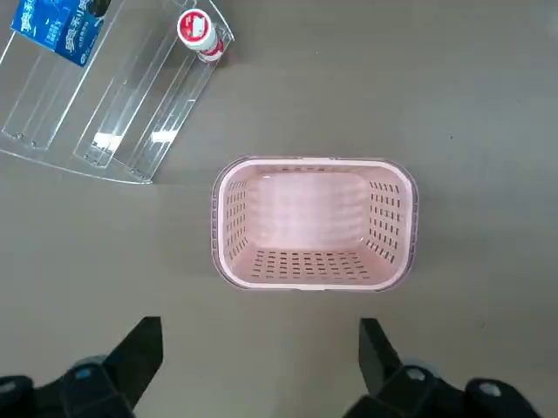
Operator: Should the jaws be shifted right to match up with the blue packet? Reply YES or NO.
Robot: NO
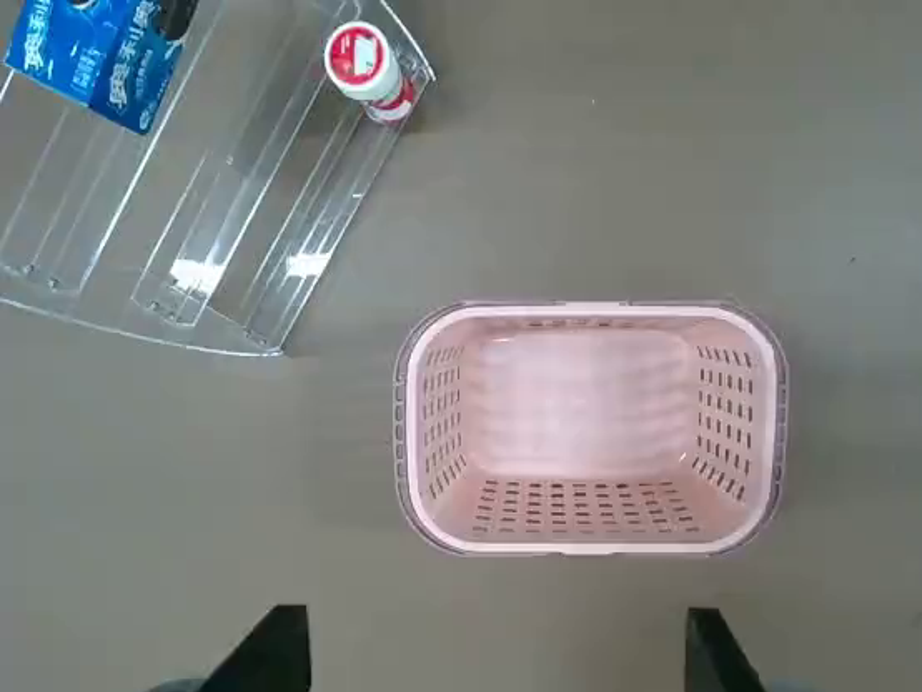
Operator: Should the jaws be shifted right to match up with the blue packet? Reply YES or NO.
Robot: NO
